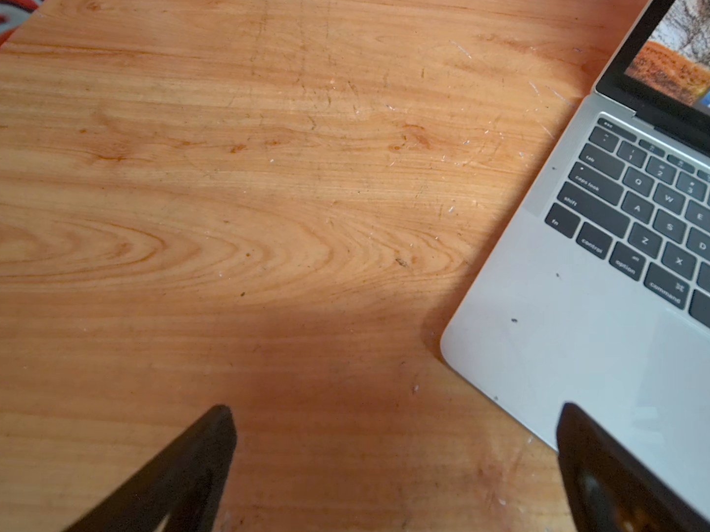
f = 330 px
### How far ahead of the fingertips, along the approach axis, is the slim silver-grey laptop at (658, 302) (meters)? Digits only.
0.072

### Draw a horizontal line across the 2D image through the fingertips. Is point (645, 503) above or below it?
Below.

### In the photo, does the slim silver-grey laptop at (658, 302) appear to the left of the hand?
No.

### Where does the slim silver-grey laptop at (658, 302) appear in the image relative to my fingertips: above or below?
Above.

